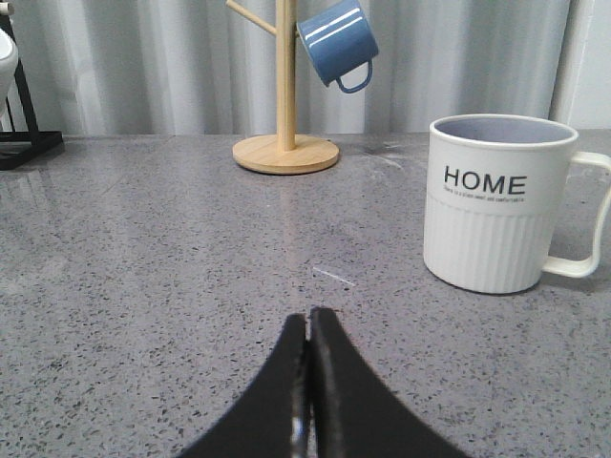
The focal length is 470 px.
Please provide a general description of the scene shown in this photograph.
A speckled grey surface extends towards a pale, vertically ridged backdrop. A white mug bearing the word "HOME" stands on the right, and a blue mug hangs from a wooden stand with a round base further back. A white object is partly visible beside a black frame at the left edge, and a dark, pointed gripper extends from the bottom of the view.

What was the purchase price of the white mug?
The photograph cannot show that.

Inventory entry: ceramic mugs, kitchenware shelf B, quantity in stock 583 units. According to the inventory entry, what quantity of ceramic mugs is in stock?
583 units

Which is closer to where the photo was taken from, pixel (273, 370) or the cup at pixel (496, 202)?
Pixel (273, 370).

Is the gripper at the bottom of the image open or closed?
The gripper appears to be closed.

